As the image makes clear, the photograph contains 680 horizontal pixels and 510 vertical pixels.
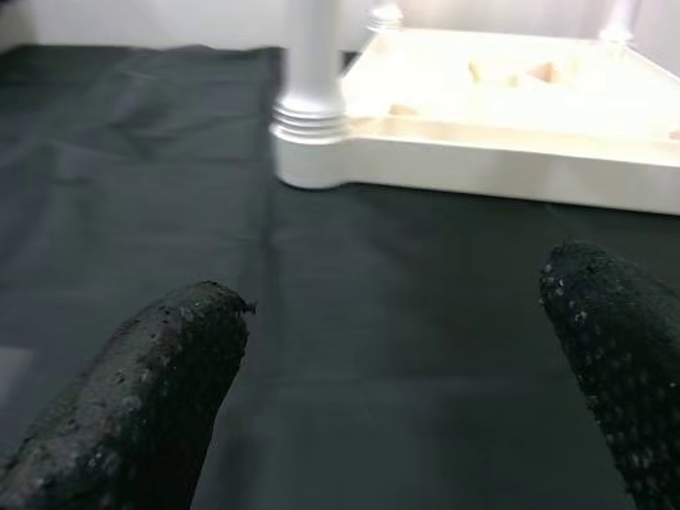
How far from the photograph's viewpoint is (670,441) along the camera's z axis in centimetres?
6.4

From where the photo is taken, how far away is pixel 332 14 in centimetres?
29.6

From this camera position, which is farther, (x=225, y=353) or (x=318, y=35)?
(x=318, y=35)

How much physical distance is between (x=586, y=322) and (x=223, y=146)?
1.113ft

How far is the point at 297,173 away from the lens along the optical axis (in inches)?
12.89

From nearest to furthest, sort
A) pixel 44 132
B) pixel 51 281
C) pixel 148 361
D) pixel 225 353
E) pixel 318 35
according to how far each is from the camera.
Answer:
pixel 148 361
pixel 225 353
pixel 51 281
pixel 318 35
pixel 44 132

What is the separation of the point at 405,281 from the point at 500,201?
0.377 ft

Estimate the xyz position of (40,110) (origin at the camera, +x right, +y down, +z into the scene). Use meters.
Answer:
(-0.244, -0.118, 0.434)

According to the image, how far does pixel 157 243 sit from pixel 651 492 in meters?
0.238

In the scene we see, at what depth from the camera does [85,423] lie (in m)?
0.061

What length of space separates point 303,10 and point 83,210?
0.541 feet

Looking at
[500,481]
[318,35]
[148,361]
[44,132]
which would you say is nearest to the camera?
[148,361]

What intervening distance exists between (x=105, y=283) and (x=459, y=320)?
157mm

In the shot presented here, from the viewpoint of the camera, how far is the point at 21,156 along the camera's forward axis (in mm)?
348

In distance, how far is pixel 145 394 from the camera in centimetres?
6.7

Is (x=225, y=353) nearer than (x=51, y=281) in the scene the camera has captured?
Yes

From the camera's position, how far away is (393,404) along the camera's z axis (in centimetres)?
18.4

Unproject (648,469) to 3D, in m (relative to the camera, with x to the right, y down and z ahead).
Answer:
(0.042, 0.029, 0.068)

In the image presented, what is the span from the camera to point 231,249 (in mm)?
262

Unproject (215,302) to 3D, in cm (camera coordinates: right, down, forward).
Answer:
(-2.1, 0.8, 8.8)

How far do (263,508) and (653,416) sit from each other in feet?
0.384

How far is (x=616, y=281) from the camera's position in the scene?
77 millimetres

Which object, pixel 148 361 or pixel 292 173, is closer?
pixel 148 361
